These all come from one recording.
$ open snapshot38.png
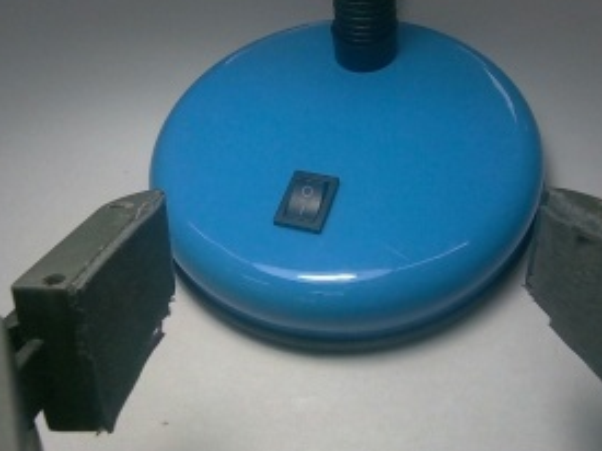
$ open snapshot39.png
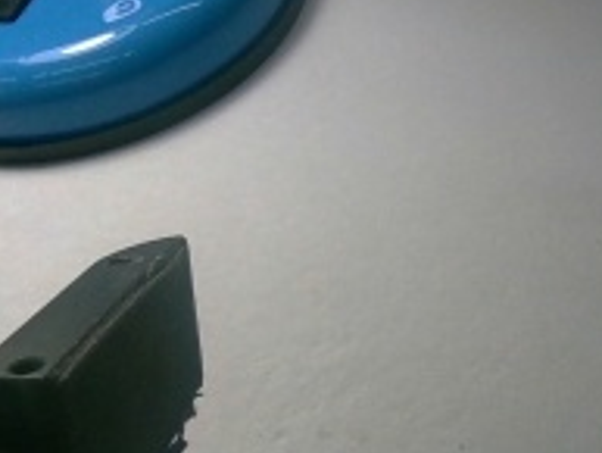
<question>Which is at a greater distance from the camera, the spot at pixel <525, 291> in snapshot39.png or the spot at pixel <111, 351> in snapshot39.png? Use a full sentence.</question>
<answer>Depth comparison of the spot at pixel <525, 291> in snapshot39.png and the spot at pixel <111, 351> in snapshot39.png: the farther is the spot at pixel <525, 291> in snapshot39.png.</answer>
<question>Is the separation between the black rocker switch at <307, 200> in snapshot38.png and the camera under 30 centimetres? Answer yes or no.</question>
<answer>Yes</answer>
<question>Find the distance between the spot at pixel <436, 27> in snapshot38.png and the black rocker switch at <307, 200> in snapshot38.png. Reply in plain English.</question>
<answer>Straight-line distance, the spot at pixel <436, 27> in snapshot38.png to the black rocker switch at <307, 200> in snapshot38.png: 13.8 centimetres.</answer>
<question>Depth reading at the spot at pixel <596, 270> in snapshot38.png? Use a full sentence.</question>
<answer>The spot at pixel <596, 270> in snapshot38.png appears at a camera distance of 7.7 centimetres.</answer>
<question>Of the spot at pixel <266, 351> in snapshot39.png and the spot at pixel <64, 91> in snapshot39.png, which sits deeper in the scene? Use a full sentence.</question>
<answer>Comparing the spot at pixel <64, 91> in snapshot39.png and the spot at pixel <266, 351> in snapshot39.png, the more distant object is the spot at pixel <64, 91> in snapshot39.png.</answer>
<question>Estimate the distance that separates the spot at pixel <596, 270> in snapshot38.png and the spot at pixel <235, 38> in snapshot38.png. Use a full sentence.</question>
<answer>In the real scene, the spot at pixel <596, 270> in snapshot38.png and the spot at pixel <235, 38> in snapshot38.png are separated by 21.5 centimetres, point to point.</answer>
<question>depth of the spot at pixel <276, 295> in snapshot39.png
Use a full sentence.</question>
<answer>From the lens, the spot at pixel <276, 295> in snapshot39.png is about 15.7 centimetres away.</answer>
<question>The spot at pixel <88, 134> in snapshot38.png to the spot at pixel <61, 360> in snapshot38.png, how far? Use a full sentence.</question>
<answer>The distance from the spot at pixel <88, 134> in snapshot38.png to the spot at pixel <61, 360> in snapshot38.png is 17.1 centimetres.</answer>
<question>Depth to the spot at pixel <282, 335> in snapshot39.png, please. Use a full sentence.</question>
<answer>Relative to the camera, the spot at pixel <282, 335> in snapshot39.png sits at a depth of 15.0 centimetres.</answer>
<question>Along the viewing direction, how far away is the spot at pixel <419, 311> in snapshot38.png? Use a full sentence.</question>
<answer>The distance from the camera to the spot at pixel <419, 311> in snapshot38.png comes out to 13.7 centimetres.</answer>
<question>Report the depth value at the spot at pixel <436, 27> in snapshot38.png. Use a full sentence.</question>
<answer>The distance between the lens and the spot at pixel <436, 27> in snapshot38.png is 23.1 centimetres.</answer>
